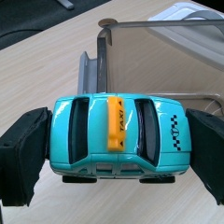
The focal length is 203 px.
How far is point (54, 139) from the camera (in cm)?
8.5
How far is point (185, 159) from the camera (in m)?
0.085
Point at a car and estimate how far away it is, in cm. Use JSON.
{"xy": [119, 134], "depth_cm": 8.0}
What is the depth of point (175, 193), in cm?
26.3
